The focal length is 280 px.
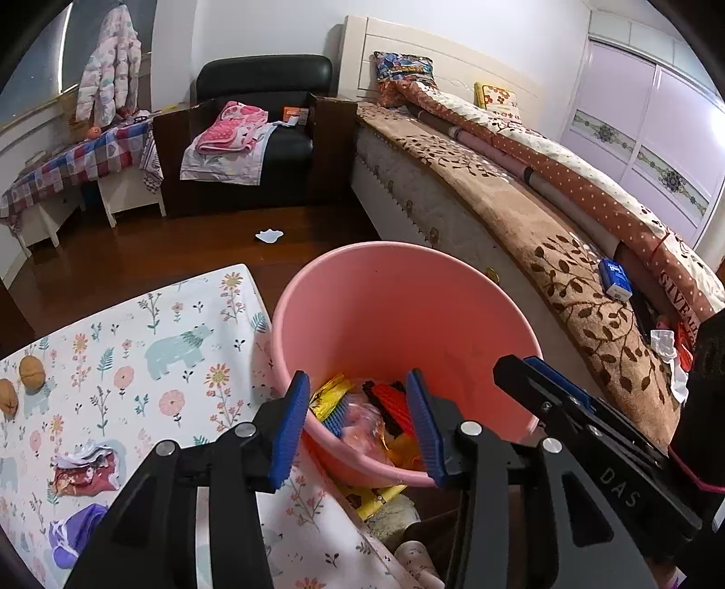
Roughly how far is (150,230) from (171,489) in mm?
1469

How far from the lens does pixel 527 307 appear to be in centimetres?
41.7

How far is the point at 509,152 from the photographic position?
64.8 centimetres

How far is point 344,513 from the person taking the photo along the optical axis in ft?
0.457

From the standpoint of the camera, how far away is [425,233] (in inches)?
28.17

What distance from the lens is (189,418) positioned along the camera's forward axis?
163mm

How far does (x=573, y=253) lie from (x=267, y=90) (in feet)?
5.304

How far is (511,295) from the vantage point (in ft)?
1.491

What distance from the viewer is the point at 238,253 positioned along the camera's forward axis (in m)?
1.009

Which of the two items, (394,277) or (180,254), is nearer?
(394,277)

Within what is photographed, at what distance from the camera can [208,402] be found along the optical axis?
17.4 centimetres

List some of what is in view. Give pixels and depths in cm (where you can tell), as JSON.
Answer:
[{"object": "white scrap", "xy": [268, 235], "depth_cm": 109.6}, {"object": "red wrapper", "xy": [84, 476]}, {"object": "black armchair", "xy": [268, 136], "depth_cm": 100.9}, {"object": "pink bucket", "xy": [408, 299], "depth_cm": 30.7}, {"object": "purple wrapper", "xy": [73, 535]}, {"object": "bed", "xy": [521, 217], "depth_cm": 45.4}]

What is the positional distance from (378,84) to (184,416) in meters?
1.874

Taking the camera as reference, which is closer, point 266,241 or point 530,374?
point 530,374

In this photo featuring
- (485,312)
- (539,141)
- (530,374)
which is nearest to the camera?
(530,374)

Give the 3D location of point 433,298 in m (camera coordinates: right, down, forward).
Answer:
(0.080, -0.010, 0.299)

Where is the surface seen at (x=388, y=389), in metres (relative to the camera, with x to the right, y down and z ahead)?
(0.039, 0.113, 0.373)

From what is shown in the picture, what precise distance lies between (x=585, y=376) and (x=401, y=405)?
27.9cm
